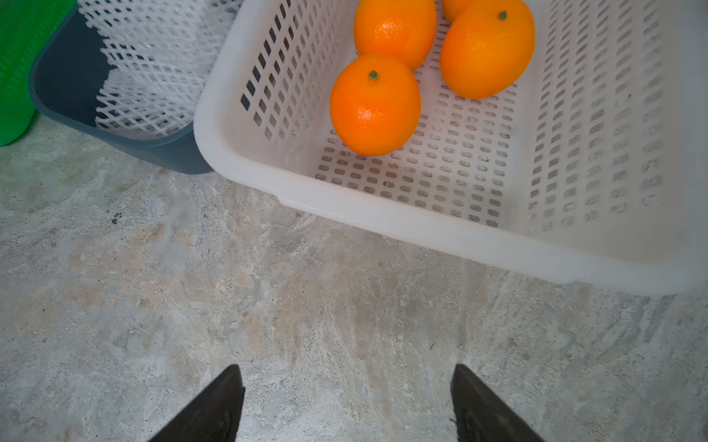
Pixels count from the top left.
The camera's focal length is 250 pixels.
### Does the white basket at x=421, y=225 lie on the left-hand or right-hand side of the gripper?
right

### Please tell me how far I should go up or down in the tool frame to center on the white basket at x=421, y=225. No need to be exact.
up 4 cm

